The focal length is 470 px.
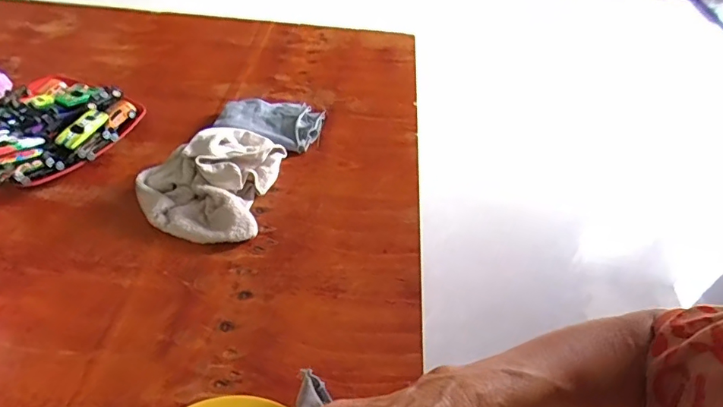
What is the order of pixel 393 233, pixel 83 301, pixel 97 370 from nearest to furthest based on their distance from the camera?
pixel 97 370
pixel 83 301
pixel 393 233

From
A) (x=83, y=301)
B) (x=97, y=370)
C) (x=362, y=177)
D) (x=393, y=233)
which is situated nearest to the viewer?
(x=97, y=370)

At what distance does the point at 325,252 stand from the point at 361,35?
0.519 meters

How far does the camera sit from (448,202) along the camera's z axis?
3.857 ft

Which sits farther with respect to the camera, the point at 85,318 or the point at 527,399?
the point at 85,318

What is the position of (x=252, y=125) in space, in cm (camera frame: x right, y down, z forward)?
(-15.0, -10.7, 65.3)

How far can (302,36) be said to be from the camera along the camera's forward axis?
0.880m

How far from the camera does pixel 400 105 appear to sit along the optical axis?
0.744 m

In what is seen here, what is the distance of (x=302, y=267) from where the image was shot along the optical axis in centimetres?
51.1

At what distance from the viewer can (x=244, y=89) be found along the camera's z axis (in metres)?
0.739

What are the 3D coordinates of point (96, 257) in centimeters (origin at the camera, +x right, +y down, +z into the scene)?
(-28.1, 5.8, 50.2)

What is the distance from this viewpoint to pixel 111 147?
61.4cm

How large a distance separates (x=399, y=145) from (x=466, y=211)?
0.572 meters

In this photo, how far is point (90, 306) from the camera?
1.512ft

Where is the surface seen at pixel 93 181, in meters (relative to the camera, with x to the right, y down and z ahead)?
(-0.330, -0.028, 0.582)

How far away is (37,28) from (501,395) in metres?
0.970

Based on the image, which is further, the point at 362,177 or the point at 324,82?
the point at 324,82

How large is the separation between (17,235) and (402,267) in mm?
424

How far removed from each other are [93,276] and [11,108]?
0.287 meters

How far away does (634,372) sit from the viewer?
313 millimetres

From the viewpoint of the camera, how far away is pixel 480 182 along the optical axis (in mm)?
1127

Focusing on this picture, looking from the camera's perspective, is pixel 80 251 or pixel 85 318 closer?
pixel 85 318

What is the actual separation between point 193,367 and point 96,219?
0.229 metres
